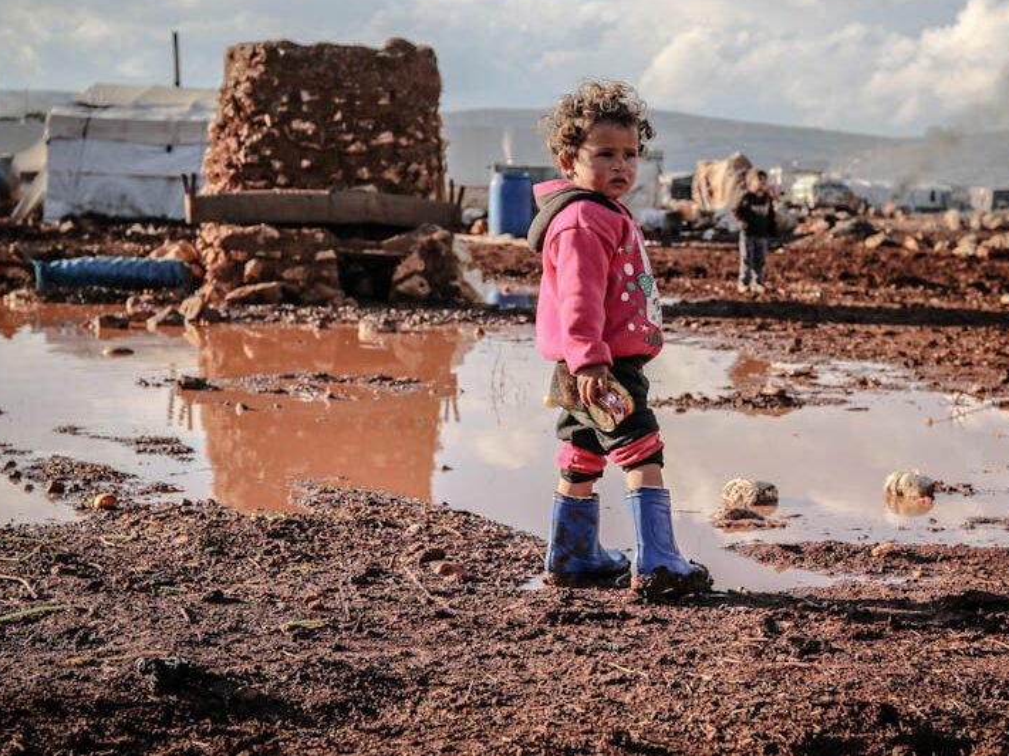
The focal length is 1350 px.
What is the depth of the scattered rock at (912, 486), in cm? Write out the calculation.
Edge pixels: (883, 484), (936, 486)
Physical span ~ 22.4 cm
Span in pixels = sqrt((936 - 883)**2 + (486 - 484)**2) = 53 px
Distance from the camera = focal length * physical span / span in pixels = 1350 * 22.4 / 53 = 570.6 cm
